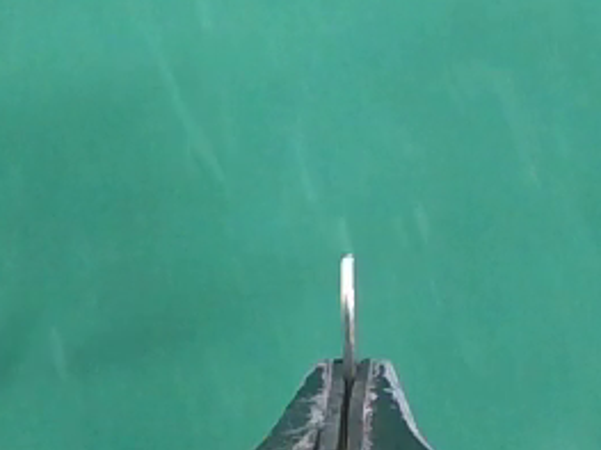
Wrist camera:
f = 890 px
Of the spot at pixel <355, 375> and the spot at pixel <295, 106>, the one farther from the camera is the spot at pixel <295, 106>.
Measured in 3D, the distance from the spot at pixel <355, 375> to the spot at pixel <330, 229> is 91 mm.
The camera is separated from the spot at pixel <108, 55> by 212 mm.
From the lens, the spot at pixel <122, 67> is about 213 mm away.
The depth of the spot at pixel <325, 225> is 222 mm.
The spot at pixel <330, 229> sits 222 mm from the camera.
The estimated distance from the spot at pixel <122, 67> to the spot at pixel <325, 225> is 61 mm.
